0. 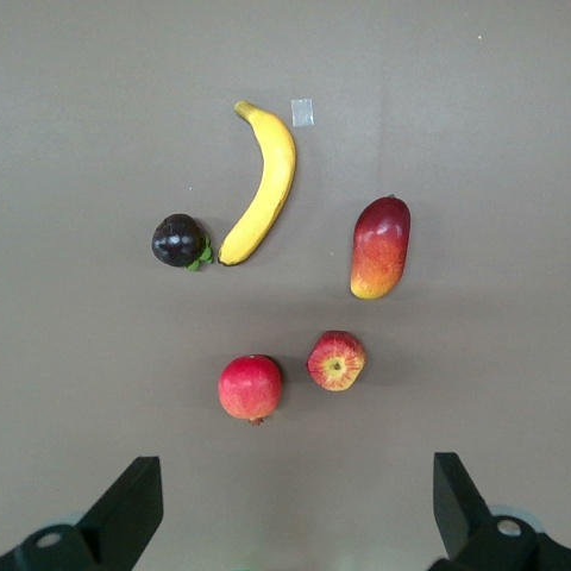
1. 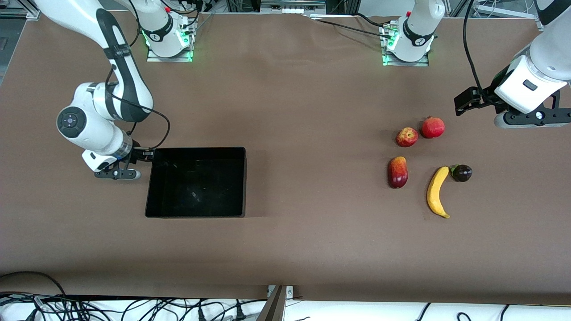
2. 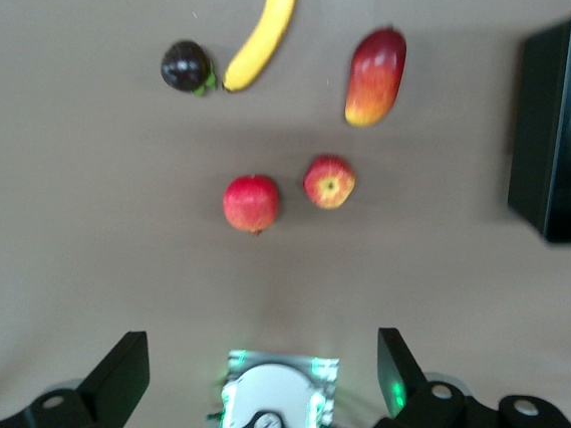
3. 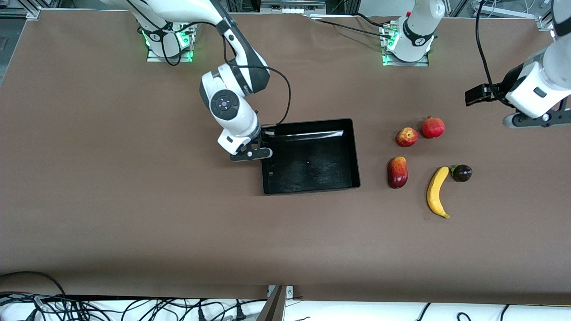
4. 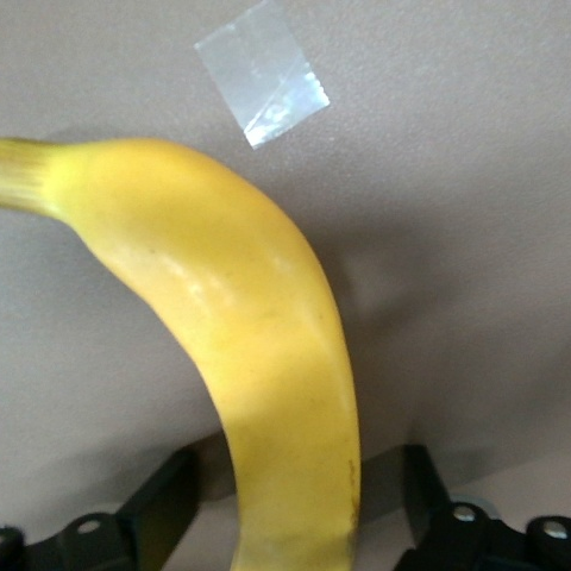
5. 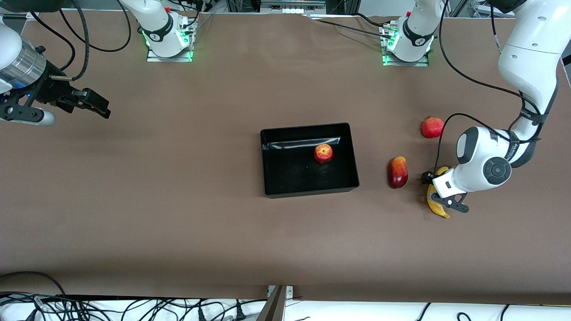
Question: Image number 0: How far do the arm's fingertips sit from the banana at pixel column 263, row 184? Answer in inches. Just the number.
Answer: 16.3

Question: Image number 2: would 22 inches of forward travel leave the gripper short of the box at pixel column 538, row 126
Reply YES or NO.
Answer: NO

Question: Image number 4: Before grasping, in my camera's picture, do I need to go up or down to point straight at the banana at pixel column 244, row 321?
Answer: up

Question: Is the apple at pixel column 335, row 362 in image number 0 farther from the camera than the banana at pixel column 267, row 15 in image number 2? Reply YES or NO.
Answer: YES

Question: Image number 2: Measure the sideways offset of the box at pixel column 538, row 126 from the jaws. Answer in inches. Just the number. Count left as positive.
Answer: -11.5

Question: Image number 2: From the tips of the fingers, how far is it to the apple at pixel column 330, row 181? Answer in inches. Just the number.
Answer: 14.0

